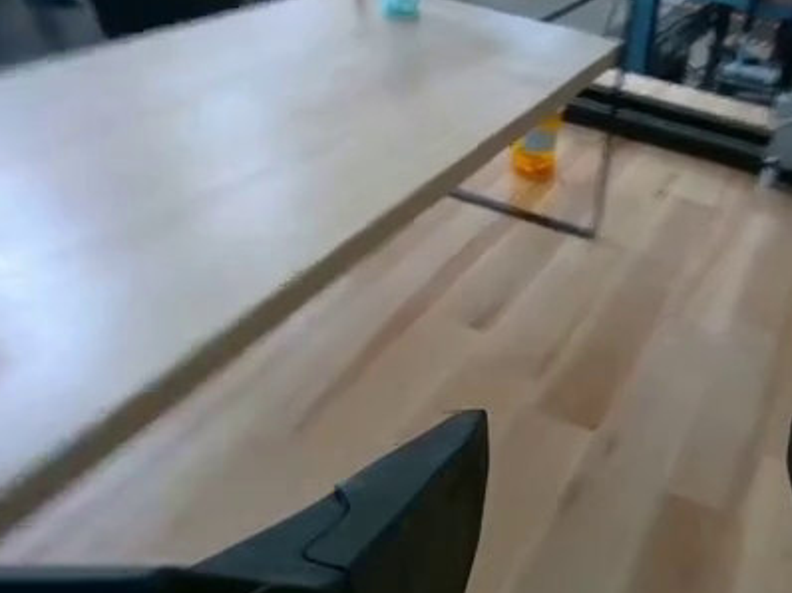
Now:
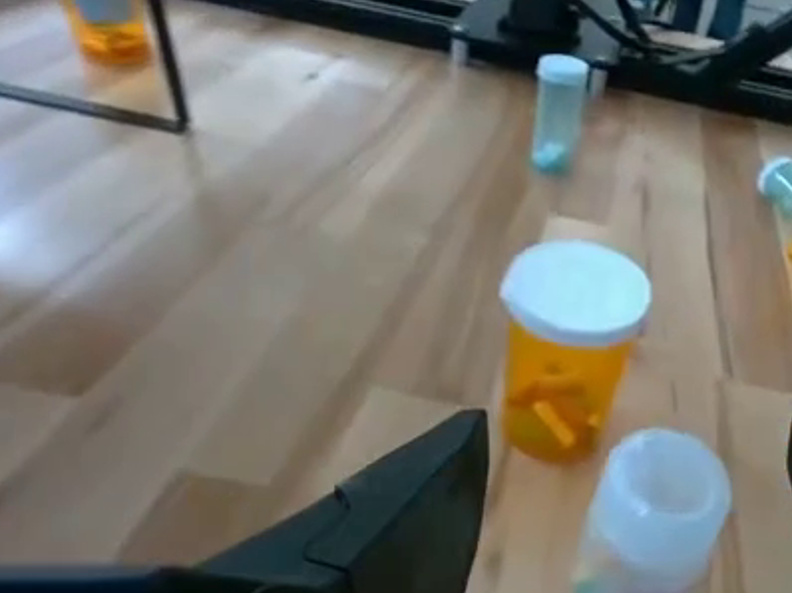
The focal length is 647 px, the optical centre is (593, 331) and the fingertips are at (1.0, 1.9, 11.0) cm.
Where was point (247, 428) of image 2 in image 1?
[696, 469]
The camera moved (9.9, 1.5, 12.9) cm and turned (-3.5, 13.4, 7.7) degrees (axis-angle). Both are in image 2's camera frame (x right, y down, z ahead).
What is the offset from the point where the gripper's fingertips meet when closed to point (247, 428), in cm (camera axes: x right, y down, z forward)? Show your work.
Match in image 1: (696, 469)
Lens distortion: small
Without the rotation = (696, 469) rotated by (3.5, -13.4, -7.7) degrees = (558, 422)
Disparity in x = 558 - 247 = 311 px
Pixels from centre = 558 - 593 = -35 px
Depth = (focal length · move right - pixels from centre · move ahead) / disparity = (647 · 9.9 - (-35) · 12.9) / 311 = (6405.3 - (-451.5)) / 311 = 6856.8 / 311 = 22.0 cm
Right of the camera = (x - centre x) · depth / focal length = (247 - 593) · 22.0 / 647 = -11.8 cm
Down from the camera = (y - centre y) · depth / focal length = (428 - 331) · 22.0 / 647 = 3.3 cm
From the fingertips = (right, down, depth) - fingertips = (-11.8, 3.3, 22.0) - (1.0, 1.9, 11.0) = (-12.8, 1.4, 11.0) cm
If I closed now, would that point be between the fingertips? no
